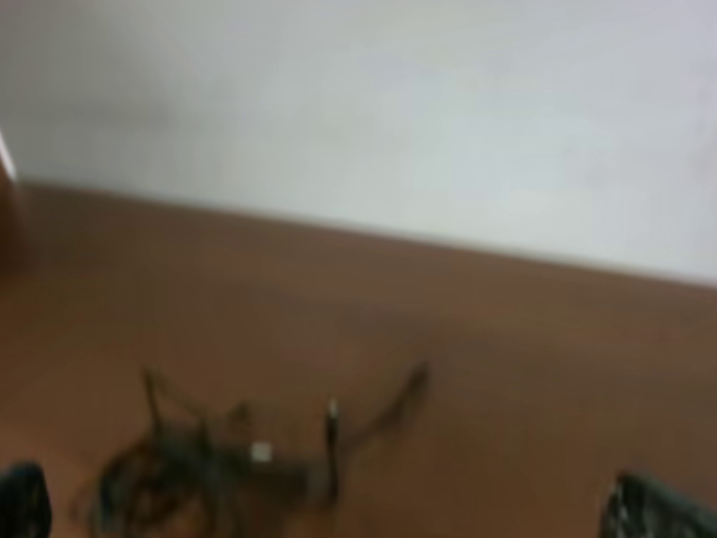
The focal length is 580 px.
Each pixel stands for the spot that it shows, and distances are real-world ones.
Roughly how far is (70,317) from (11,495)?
1.946 feet

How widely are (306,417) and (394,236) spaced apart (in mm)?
314

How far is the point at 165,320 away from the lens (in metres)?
0.593

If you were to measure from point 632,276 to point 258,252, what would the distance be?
41.7 centimetres

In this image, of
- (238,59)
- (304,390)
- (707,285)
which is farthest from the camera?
(238,59)

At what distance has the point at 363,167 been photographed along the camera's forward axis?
0.706 m

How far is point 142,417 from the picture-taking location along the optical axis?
0.475 metres

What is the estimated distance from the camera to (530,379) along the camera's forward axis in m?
0.484

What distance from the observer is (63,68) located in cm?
85.1

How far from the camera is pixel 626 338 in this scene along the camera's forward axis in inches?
20.46

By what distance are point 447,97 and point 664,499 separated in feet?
1.905

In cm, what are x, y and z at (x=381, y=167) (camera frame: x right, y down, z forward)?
(2.7, -12.1, 69.5)

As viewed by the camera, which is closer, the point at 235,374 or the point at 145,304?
the point at 235,374

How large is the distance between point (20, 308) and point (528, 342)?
21.43 inches

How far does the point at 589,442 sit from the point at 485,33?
1.272ft

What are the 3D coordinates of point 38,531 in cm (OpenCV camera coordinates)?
(-5.1, 4.2, 8.8)

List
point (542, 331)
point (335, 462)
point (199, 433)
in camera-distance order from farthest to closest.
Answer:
point (542, 331) → point (199, 433) → point (335, 462)

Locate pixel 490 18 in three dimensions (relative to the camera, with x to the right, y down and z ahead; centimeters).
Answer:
(12.6, -24.0, 56.4)

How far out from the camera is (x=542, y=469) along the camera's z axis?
404 mm

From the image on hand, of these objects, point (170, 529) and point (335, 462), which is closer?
point (170, 529)

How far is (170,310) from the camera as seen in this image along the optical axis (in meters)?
0.609

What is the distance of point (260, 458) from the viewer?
1.405ft

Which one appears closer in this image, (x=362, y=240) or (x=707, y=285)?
(x=707, y=285)
